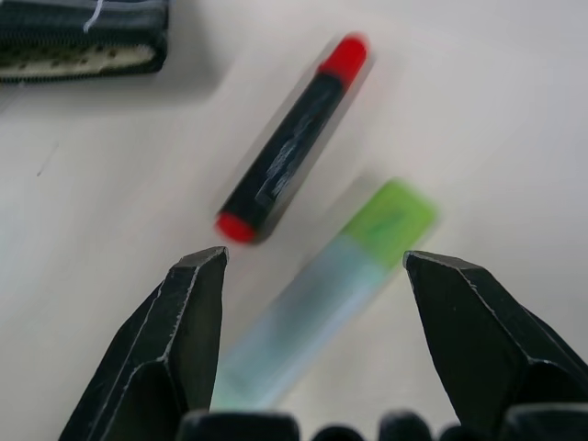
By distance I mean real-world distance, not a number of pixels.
**Question:** Based on this photo, what's the distance between the spot at (314,356) and the spot at (316,367)?
**Answer:** 0.4 centimetres

**Question:** Based on this photo, what's the distance between the spot at (196,305) and the spot at (450,370)?
**Answer:** 5.6 centimetres

**Question:** Based on this photo, what's the distance between the spot at (327,294) and the spot at (336,311)?
**Answer:** 0.7 centimetres

**Question:** Tell me how far into the scene the spot at (316,367) sits, measured from the camera.
**Answer:** 13.6 centimetres

**Question:** What's the range from the camera to the spot at (196,305)?
**Answer:** 7.1 centimetres

**Question:** The spot at (336,311) — depth?
**Answer:** 13.8 centimetres

**Question:** does the spot at (327,294) sit further than 9.1 centimetres away from the lens
Yes or no?
**Answer:** yes

